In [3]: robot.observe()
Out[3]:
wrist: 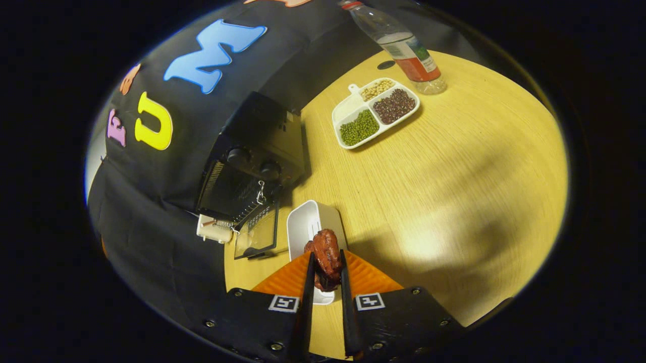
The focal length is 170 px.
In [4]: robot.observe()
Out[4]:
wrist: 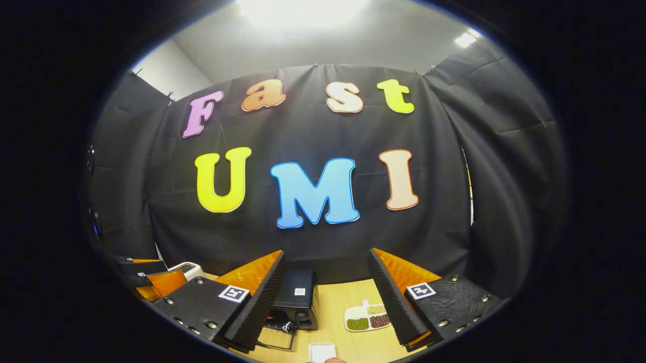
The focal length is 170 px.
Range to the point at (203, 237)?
57.3 centimetres
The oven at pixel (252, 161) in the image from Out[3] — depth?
25.6 centimetres
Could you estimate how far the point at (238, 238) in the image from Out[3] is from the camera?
40.9 centimetres
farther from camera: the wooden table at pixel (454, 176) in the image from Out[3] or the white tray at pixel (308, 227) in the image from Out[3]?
the white tray
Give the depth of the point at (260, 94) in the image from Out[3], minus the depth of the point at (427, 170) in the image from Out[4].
-30.5 centimetres
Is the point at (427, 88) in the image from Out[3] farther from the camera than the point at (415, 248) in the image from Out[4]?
nope
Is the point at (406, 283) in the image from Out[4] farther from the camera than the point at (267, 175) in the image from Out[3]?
nope
